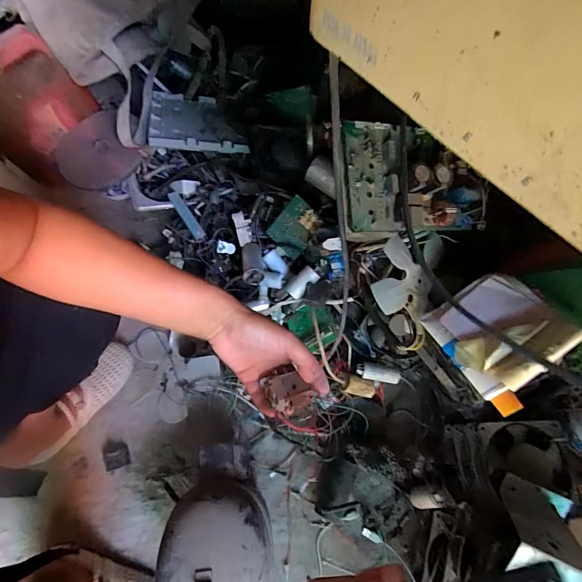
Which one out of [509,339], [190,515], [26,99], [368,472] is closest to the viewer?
[509,339]

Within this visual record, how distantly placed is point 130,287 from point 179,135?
0.427 meters

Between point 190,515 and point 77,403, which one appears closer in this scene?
point 190,515

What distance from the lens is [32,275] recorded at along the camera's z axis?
12.44 inches

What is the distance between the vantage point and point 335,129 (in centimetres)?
32.0

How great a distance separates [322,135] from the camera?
613 millimetres

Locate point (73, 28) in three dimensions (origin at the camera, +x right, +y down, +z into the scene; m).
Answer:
(-0.370, -0.445, 0.597)

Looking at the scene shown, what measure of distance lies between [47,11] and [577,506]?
1.084 meters

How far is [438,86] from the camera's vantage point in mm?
131

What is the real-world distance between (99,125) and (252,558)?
32.11 inches

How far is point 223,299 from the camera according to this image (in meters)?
0.358

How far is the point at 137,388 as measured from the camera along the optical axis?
26.27 inches

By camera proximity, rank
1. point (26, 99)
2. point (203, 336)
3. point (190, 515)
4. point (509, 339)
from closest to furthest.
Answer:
1. point (203, 336)
2. point (509, 339)
3. point (190, 515)
4. point (26, 99)

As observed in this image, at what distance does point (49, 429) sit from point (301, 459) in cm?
42.8

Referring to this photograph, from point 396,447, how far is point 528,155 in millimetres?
618

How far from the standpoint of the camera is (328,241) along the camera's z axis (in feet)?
1.840

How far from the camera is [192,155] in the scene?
0.736m

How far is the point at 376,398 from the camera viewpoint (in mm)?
639

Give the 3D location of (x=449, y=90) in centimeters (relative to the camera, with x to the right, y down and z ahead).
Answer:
(5.8, -7.3, 12.8)

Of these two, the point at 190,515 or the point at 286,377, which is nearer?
the point at 286,377

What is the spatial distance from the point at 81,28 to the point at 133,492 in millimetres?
804

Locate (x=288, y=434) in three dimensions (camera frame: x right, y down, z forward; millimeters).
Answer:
(-4, 257, 630)
